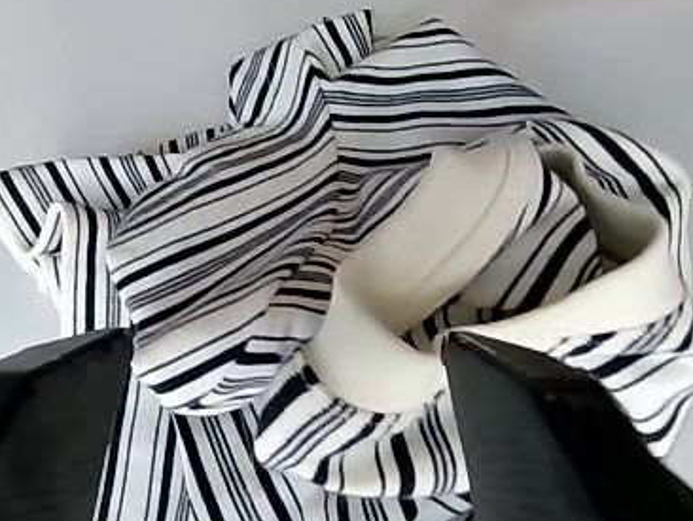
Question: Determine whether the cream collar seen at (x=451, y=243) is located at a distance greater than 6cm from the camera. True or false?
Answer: true

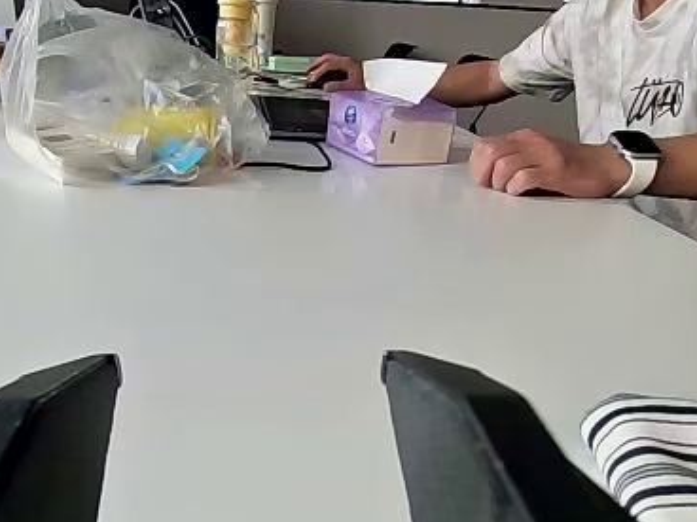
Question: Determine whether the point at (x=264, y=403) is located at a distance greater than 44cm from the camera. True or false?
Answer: false

